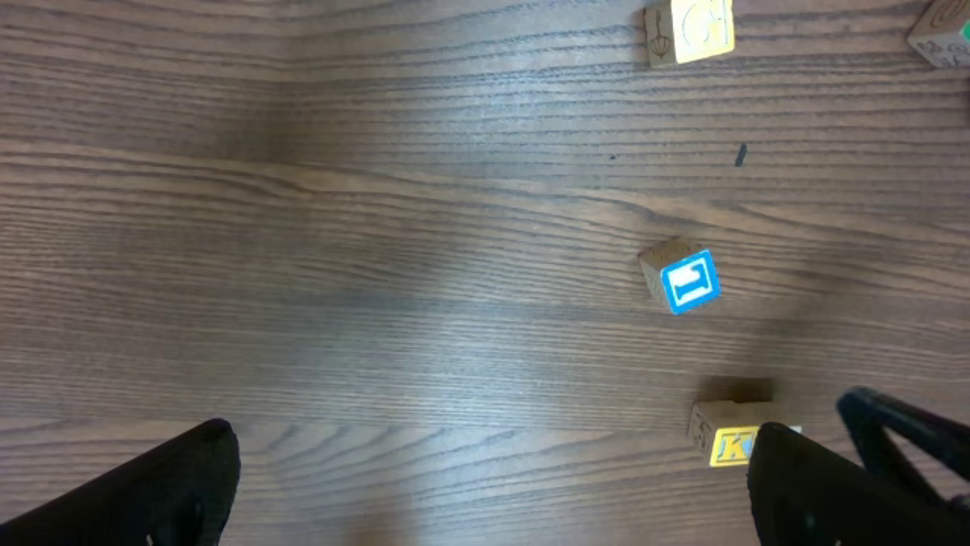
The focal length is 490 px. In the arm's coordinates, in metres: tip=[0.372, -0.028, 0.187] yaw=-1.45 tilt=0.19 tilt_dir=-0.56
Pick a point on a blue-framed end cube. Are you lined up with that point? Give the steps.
Blue-framed end cube: at (688, 278)
Spot straight below the gripper: (444, 229)
Offset right in the image ≈ 0.134 m
Offset up in the image ≈ -0.023 m
Image right, in the arm's axes = (cos(yaw), sin(yaw)) = (cos(-1.45), sin(-1.45)) = (0.121, -0.993)
Image up, in the arm's axes = (-sin(yaw), cos(yaw)) = (0.993, 0.121)
Move = offset right × image right + offset up × image up = 0.134 × (0.121, -0.993) + (-0.023) × (0.993, 0.121) = (-0.007, -0.136) m
New position = tip + move = (0.372, -0.028) + (-0.007, -0.136) = (0.365, -0.164) m
Length of the move = √((-0.007)² + (-0.136)²) = 0.136 m
Lined up (within 0.02 m)? 0.136 ≥ 0.02, so no
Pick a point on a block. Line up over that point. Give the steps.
Block: at (688, 25)
Spot straight below the gripper: (444, 229)
Offset right in the image ≈ 0.115 m
Offset up in the image ≈ 0.105 m
Image right, in the arm's axes = (cos(yaw), sin(yaw)) = (cos(-1.45), sin(-1.45)) = (0.121, -0.993)
Image up, in the arm's axes = (-sin(yaw), cos(yaw)) = (0.993, 0.121)
Move = offset right × image right + offset up × image up = 0.115 × (0.121, -0.993) + 0.105 × (0.993, 0.121) = (0.118, -0.101) m
New position = tip + move = (0.372, -0.028) + (0.118, -0.101) = (0.490, -0.129) m
Length of the move = √(0.118² + (-0.101)²) = 0.155 m
Lined up before moving (within 0.02 m)? 0.155 ≥ 0.02, so no
